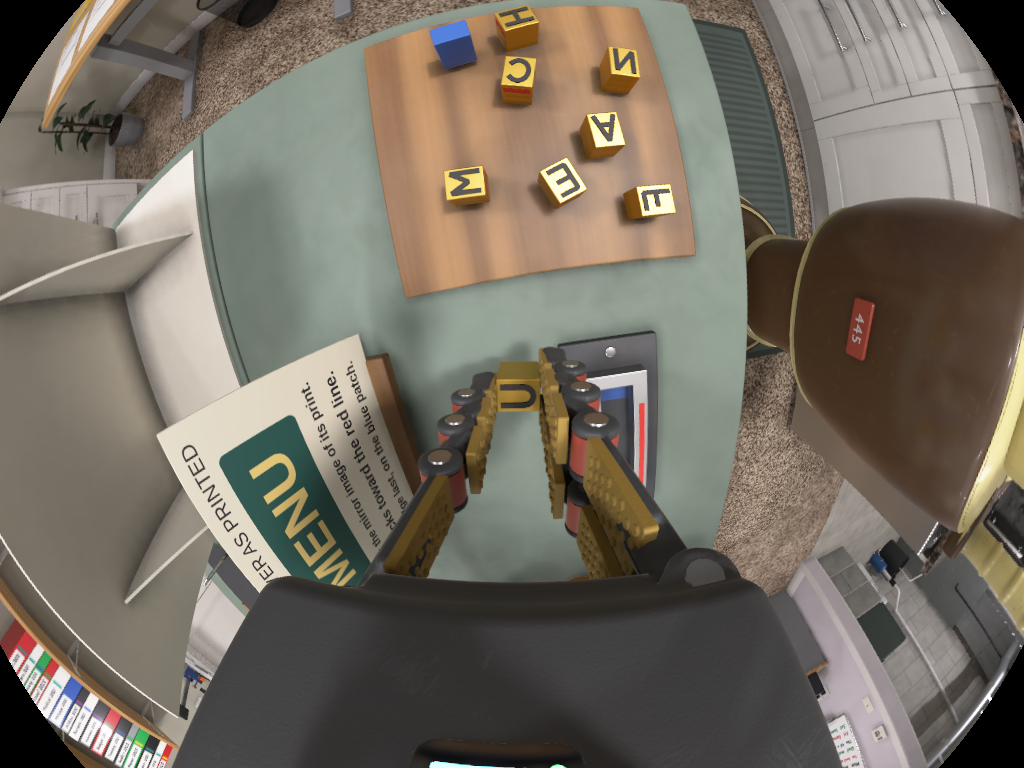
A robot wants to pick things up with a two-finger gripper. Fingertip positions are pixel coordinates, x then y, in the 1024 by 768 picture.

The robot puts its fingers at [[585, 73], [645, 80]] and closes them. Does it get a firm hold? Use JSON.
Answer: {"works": true}

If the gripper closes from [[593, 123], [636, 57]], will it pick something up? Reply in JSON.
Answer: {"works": false, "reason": "blocked"}

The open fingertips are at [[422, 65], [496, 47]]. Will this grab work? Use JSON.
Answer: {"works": true}

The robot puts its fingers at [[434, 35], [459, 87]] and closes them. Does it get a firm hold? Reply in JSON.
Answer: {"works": true}

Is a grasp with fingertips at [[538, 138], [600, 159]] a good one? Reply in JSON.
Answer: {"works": false, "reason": "slips"}

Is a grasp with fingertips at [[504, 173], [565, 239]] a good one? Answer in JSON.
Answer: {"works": false, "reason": "slips"}

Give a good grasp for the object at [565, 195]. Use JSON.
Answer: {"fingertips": [[530, 203], [587, 172]]}

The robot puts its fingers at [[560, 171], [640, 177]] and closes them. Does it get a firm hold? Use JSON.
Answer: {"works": false, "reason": "slips"}

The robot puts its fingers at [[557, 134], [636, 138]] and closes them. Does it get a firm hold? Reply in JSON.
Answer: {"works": true}

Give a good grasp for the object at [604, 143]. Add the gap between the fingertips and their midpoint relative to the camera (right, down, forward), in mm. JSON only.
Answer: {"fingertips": [[566, 144], [629, 137]], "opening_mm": 41, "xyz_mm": [53, -148, 170]}

